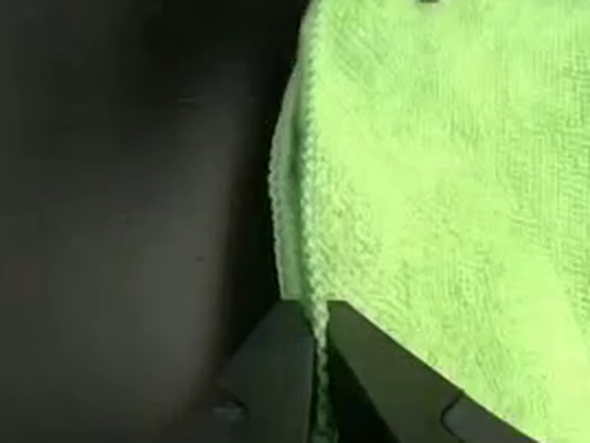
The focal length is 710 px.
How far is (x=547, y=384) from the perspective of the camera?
0.481ft

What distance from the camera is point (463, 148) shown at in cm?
15.6

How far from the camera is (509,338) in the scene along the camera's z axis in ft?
0.48

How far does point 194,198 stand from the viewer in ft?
0.51

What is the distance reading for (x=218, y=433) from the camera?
0.07 meters

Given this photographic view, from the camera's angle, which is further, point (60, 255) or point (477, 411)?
point (60, 255)

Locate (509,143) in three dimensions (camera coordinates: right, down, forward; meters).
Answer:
(0.047, -0.017, 0.161)

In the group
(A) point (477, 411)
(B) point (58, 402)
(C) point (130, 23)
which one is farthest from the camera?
(C) point (130, 23)

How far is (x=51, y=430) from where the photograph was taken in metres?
0.13

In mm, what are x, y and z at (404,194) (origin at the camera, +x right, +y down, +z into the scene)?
(22, -6, 146)

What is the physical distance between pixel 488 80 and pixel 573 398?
2.76 inches

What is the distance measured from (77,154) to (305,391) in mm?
97

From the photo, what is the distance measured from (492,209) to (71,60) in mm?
99

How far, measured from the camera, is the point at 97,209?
150 mm

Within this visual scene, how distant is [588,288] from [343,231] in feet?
0.19

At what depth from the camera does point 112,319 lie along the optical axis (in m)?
0.14

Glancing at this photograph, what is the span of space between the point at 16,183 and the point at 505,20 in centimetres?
11.7

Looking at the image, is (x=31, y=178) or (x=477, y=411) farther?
(x=31, y=178)

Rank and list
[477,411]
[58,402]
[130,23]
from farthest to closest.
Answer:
[130,23], [58,402], [477,411]

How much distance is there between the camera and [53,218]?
0.484 feet

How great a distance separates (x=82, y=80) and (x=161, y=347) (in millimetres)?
63

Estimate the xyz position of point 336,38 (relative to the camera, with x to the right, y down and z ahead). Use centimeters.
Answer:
(0.8, -3.7, 14.5)
